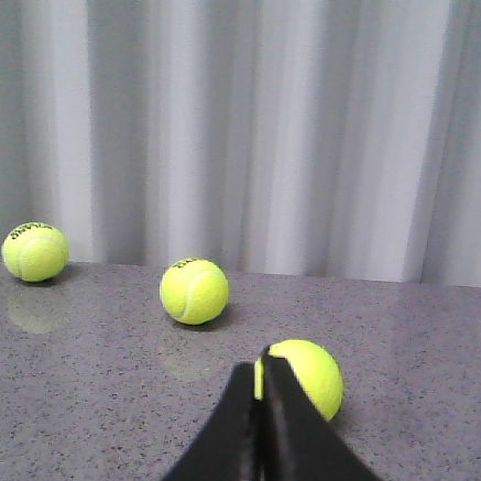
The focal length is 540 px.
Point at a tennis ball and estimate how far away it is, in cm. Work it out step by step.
Pixel: (193, 285)
Endpoints: (160, 291), (228, 291)
Span in the image = 228 − 160 = 68 px
Real span ≈ 6.7 cm
Distance from the camera = focal length × real span / span in the image = 540 × 6.7 / 68 = 53.2 cm
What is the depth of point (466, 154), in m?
0.669
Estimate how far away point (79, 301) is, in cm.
57.9
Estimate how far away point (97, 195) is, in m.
0.657
